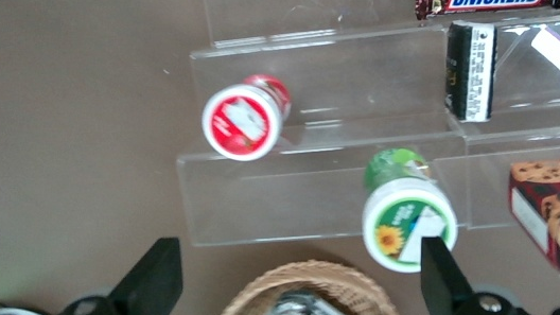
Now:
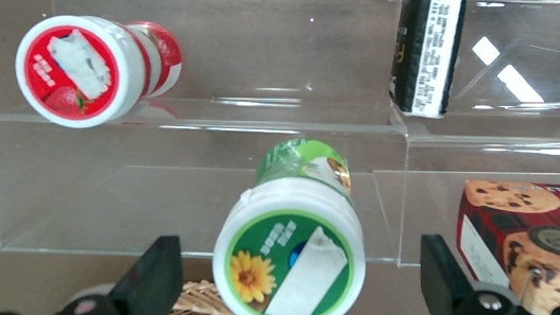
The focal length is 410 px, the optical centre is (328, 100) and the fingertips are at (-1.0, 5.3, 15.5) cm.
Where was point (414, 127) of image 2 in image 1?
[469, 130]
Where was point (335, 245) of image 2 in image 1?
[437, 215]
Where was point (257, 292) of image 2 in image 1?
[392, 248]
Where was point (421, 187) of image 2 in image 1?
[478, 171]
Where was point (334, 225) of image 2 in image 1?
[435, 204]
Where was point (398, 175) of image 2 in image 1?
[461, 164]
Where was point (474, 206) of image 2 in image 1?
[519, 181]
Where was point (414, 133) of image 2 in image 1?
[469, 134]
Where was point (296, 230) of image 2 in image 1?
[413, 209]
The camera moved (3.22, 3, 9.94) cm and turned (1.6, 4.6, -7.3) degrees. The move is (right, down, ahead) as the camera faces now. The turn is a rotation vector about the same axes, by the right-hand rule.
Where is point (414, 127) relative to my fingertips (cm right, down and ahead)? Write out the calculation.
Match in image 1: (469, 130)
Lens distortion: small
Without the rotation = (469, 130) rotated by (-1.6, -4.6, 7.3) degrees = (428, 156)
Parallax in y = 156 - 127 = 29 px
Pixels from centre = 156 - 100 = 56 px
Depth = (focal length * move down - pixels from centre * move ahead) / parallax = (410 * 3 - 56 * 9.94) / 29 = (1230 - 556.64) / 29 = 673.36 / 29 = 23.2 cm
Right of the camera = (x - centre x) * depth / focal length = (414 - 328) * 23.2 / 410 = 4.9 cm
Down from the camera = (y - centre y) * depth / focal length = (127 - 100) * 23.2 / 410 = 1.5 cm
From the fingertips = (right, down, depth) - fingertips = (4.9, 1.5, 23.2) - (-1.0, 5.3, 15.5) = (5.9, -3.8, 7.7) cm
Between the fingers? no
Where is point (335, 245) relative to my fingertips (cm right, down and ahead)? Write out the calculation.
Match in image 1: (437, 215)
Lens distortion: small
Without the rotation = (437, 215) rotated by (-1.6, -4.6, 7.3) degrees = (387, 236)
Parallax in x = 387 - 335 = 52 px
Pixels from centre = 387 - 328 = 59 px
Depth = (focal length * move right - pixels from centre * move ahead) / parallax = (410 * 3.22 - 59 * 9.94) / 52 = (1320.2 - 586.46) / 52 = 733.74 / 52 = 14.1 cm
Right of the camera = (x - centre x) * depth / focal length = (335 - 328) * 14.1 / 410 = 0.2 cm
Down from the camera = (y - centre y) * depth / focal length = (245 - 100) * 14.1 / 410 = 5.0 cm
From the fingertips = (right, down, depth) - fingertips = (0.2, 5.0, 14.1) - (-1.0, 5.3, 15.5) = (1.2, -0.3, -1.4) cm
Between the fingers? yes
